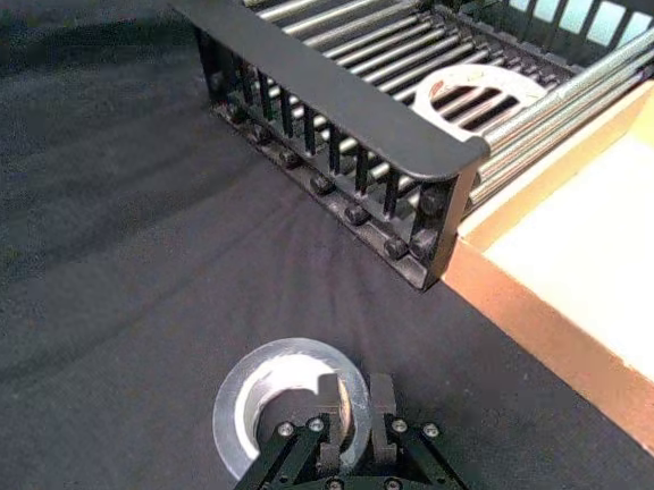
Where in the image do you see a tan cardboard tray, and how far from the camera (in centimetres)?
Answer: column 609, row 271, 23.6 centimeters
Give a pixel on the dull silver-grey duct tape roll, and its distance along the optical axis in centimetres.
Answer: column 270, row 395, 19.0 centimeters
